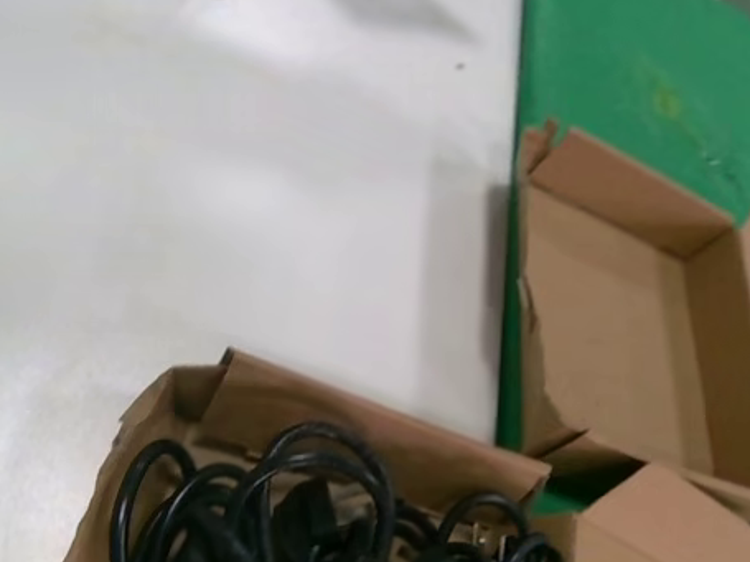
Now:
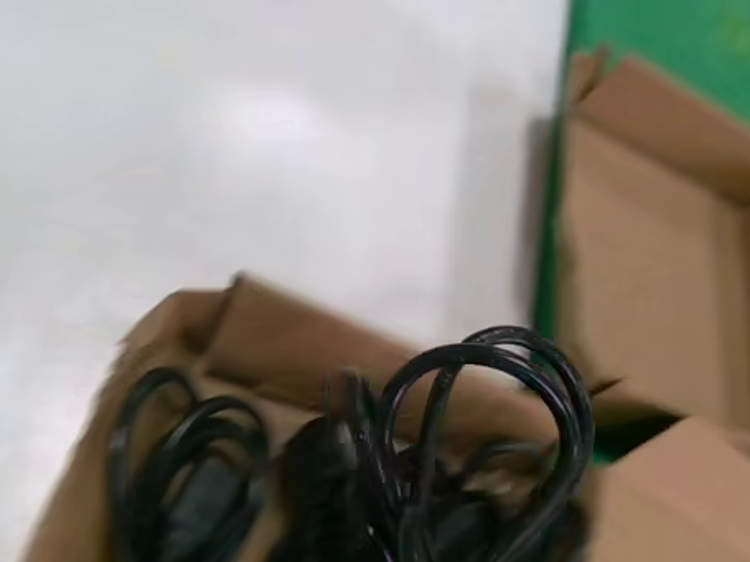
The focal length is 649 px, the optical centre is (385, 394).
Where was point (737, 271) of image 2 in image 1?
[684, 320]
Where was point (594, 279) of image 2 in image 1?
[554, 334]
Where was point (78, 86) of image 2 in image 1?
[65, 172]
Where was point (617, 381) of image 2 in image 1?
[583, 432]
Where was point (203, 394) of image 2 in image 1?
[197, 463]
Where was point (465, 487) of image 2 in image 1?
[445, 540]
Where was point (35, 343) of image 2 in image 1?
[31, 420]
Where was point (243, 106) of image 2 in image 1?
[221, 185]
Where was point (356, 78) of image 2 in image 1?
[326, 155]
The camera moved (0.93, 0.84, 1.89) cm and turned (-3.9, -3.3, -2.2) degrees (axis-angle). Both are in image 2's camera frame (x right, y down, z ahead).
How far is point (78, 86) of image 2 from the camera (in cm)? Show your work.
Match in image 1: (65, 172)
Lens distortion: small
Without the rotation = (65, 172) rotated by (3.9, 3.3, 2.2) degrees = (112, 116)
Parallax in x = 112 - 78 = 34 px
Pixels from centre = 112 - 385 = -273 px
Depth = (focal length * move right - pixels from centre * move ahead) / parallax = (649 * 0.93 - (-273) * 1.89) / 34 = (603.57 - (-515.97)) / 34 = 1119.54 / 34 = 32.9 cm
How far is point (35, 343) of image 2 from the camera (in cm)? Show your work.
Match in image 1: (31, 420)
Lens distortion: small
Without the rotation = (31, 420) rotated by (3.9, 3.3, 2.2) degrees = (78, 363)
Parallax in x = 78 - 35 = 43 px
Pixels from centre = 78 - 385 = -307 px
Depth = (focal length * move right - pixels from centre * move ahead) / parallax = (649 * 0.93 - (-307) * 1.89) / 43 = (603.57 - (-580.23)) / 43 = 1183.8 / 43 = 27.5 cm
